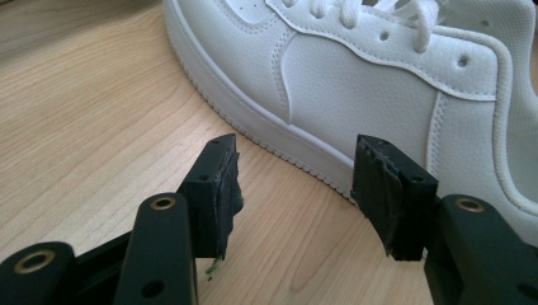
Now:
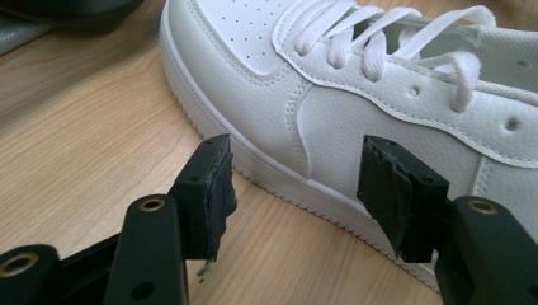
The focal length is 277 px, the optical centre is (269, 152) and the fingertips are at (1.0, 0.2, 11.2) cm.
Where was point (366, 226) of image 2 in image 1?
[341, 176]
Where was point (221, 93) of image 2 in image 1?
[215, 41]
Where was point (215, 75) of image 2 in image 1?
[210, 24]
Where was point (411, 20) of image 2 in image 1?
out of view
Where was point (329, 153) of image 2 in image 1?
[309, 97]
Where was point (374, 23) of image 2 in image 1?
out of view
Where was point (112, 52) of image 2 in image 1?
[118, 9]
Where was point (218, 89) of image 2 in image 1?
[213, 37]
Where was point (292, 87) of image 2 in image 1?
[278, 34]
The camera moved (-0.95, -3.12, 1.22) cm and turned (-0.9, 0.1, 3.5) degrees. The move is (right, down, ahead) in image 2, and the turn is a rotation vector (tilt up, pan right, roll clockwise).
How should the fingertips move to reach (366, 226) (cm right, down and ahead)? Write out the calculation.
In image 1: (341, 176)
Lens distortion: small
Without the rotation = (341, 176) rotated by (0.9, -0.1, -3.5) degrees = (342, 167)
Parallax in y = 167 - 226 = -59 px
Pixels from centre = 167 - 152 = 15 px
Depth = (focal length × move down - pixels from centre × move ahead) / parallax = (277 × (-3.12) - 15 × 1.22) / (-59) = (-864.24 - 18.3) / (-59) = -882.54 / (-59) = 15.0 cm
Right of the camera = (x - centre x) × depth / focal length = (366 - 269) × 15.0 / 277 = 5.3 cm
Down from the camera = (y - centre y) × depth / focal length = (226 - 152) × 15.0 / 277 = 4.0 cm
Offset = (right, down, depth) - fingertips = (5.3, 4.0, 15.0) - (1.0, 0.2, 11.2) = (4.3, 3.8, 3.8) cm
Is that point where the fingertips would close? no
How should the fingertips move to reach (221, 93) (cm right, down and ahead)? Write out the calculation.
In image 1: (215, 41)
Lens distortion: small
Without the rotation = (215, 41) rotated by (0.9, -0.1, -3.5) degrees = (207, 39)
Parallax in y = 39 - 93 = -54 px
Pixels from centre = 39 - 152 = -113 px
Depth = (focal length × move down - pixels from centre × move ahead) / parallax = (277 × (-3.12) - (-113) × 1.22) / (-54) = (-864.24 - (-137.86)) / (-54) = -726.38 / (-54) = 13.5 cm
Right of the camera = (x - centre x) × depth / focal length = (221 - 269) × 13.5 / 277 = -2.3 cm
Down from the camera = (y - centre y) × depth / focal length = (93 - 152) × 13.5 / 277 = -2.9 cm
Offset = (right, down, depth) - fingertips = (-2.3, -2.9, 13.5) - (1.0, 0.2, 11.2) = (-3.3, -3.1, 2.3) cm
Is that point where the fingertips would close? no
